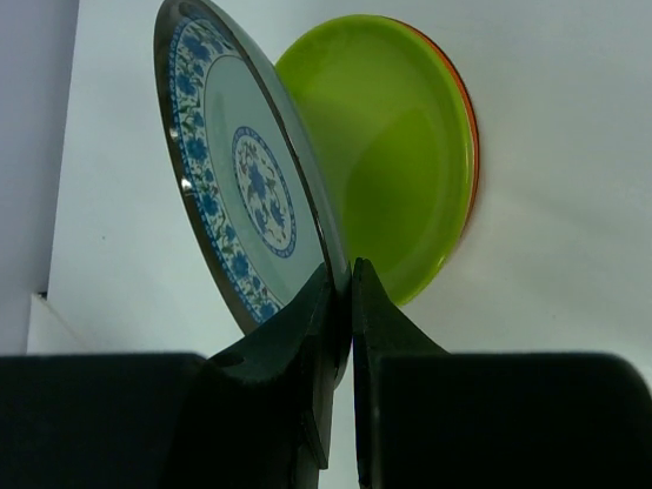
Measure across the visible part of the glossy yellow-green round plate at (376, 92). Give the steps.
Real size ≈ 13.0 cm
Edge pixels: (344, 17), (441, 265)
Apparent size = √((441 - 344)² + (265 - 17)²) = 266 px
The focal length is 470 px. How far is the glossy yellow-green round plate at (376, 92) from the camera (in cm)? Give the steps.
Distance from the camera = focal length · real size / apparent size = 470 · 13.0 / 266 = 23.0 cm
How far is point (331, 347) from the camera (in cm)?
10.1
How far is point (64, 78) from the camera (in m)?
0.49
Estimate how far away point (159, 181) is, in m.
0.39
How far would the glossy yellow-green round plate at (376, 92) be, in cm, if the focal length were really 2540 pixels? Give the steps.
Distance from the camera = focal length · real size / apparent size = 2540 · 13.0 / 266 = 124.1 cm
